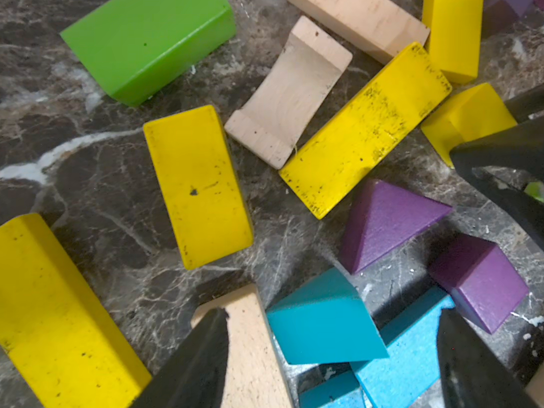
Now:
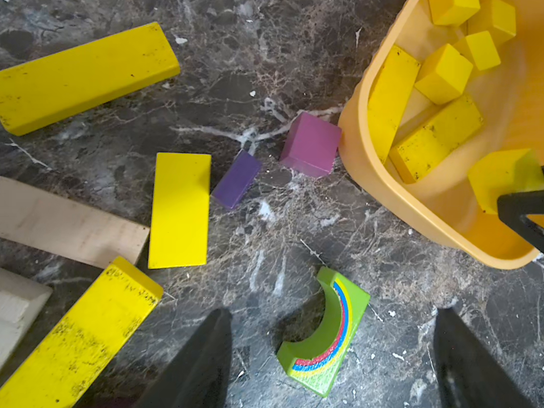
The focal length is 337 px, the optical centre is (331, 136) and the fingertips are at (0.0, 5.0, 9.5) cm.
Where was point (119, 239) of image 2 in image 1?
[406, 30]
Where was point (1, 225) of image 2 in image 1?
out of view
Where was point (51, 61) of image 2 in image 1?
out of view
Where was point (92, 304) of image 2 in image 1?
[397, 76]
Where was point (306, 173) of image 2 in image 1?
out of view
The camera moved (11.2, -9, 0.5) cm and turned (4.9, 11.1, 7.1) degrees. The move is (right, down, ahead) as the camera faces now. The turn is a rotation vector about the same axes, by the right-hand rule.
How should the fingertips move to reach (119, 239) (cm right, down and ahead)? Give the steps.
In image 1: (406, 30)
Lens distortion: small
Corrected for the turn = (406, 30) rotated by (-4.9, -11.1, -7.1) degrees = (327, 59)
Disparity in x = 327 - 119 = 208 px
Pixels from centre = 327 - 331 = -4 px
Depth = (focal length * move right - pixels from centre * move ahead) / disparity = (337 * 11.2 - (-4) * 0.5) / 208 = (3774.4 - (-2)) / 208 = 3776.4 / 208 = 18.2 cm
Right of the camera: about -11.5 cm
Down from the camera: about 5.2 cm
From the fingertips = (right, down, depth) - fingertips = (-11.5, 5.2, 18.2) - (0.0, 5.0, 9.5) = (-11.5, 0.2, 8.7) cm
Would closing now pinch that exact spot? no
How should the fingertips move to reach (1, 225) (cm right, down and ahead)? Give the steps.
In image 1: out of view, so can't triangulate
Depth: about 16.3 cm
Right of the camera: about -16.0 cm
Down from the camera: about 4.1 cm
From the fingertips = (right, down, depth) - fingertips = (-16.0, 4.1, 16.3) - (0.0, 5.0, 9.5) = (-16.0, -0.9, 6.8) cm
Would closing now pinch that exact spot? no
